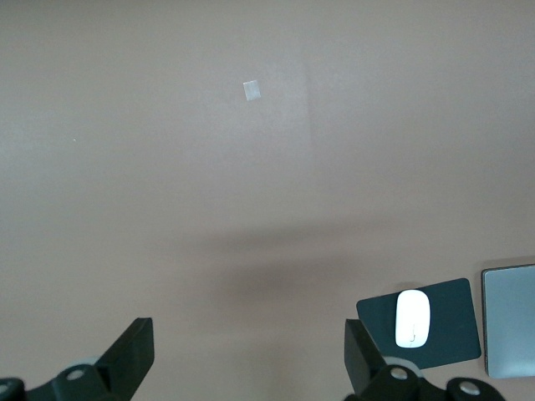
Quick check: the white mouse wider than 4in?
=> No
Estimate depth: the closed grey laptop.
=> 22.9in
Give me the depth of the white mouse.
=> 22.6in
